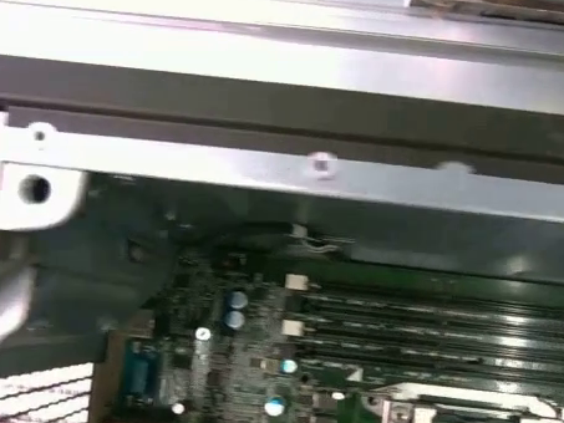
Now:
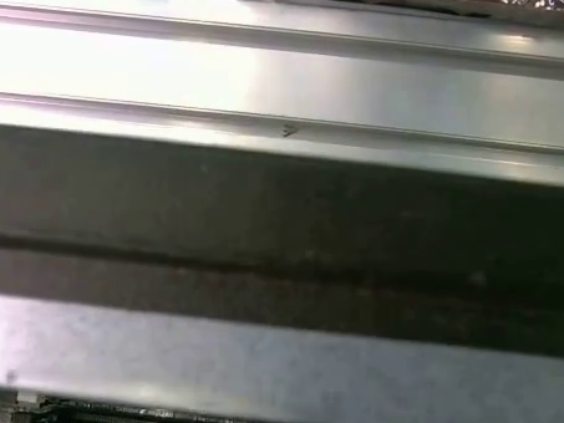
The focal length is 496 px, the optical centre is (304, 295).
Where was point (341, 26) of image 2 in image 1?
[496, 39]
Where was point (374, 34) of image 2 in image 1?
[522, 45]
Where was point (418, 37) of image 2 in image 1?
[559, 48]
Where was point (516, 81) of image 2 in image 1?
out of view
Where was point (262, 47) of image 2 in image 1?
[431, 56]
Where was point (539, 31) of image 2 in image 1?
out of view
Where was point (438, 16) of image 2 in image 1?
out of view
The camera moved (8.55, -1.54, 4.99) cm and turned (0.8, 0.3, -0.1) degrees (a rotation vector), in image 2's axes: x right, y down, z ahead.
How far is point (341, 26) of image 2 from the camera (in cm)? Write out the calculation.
Same point in image 1: (496, 39)
Lens distortion: small
Corrected for the turn = (496, 39) rotated by (-0.8, -0.3, 0.1) degrees = (492, 49)
Disparity in x = 492 − 341 = 151 px
Pixels from centre = 492 − 304 = 188 px
Depth = (focal length × move right − pixels from centre × move ahead) ÷ disparity = (496 × 8.55 − 188 × 4.99) ÷ 151 = (4240.8 − 938.12) ÷ 151 = 3302.68 ÷ 151 = 21.9 cm
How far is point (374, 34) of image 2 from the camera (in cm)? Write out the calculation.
Same point in image 1: (522, 45)
Lens distortion: small
Corrected for the turn = (522, 45) rotated by (-0.8, -0.3, 0.1) degrees = (518, 55)
Disparity in x = 518 − 374 = 144 px
Pixels from centre = 518 − 304 = 214 px
Depth = (focal length × move right − pixels from centre × move ahead) ÷ disparity = (496 × 8.55 − 214 × 4.99) ÷ 144 = (4240.8 − 1067.86) ÷ 144 = 3172.94 ÷ 144 = 22.0 cm
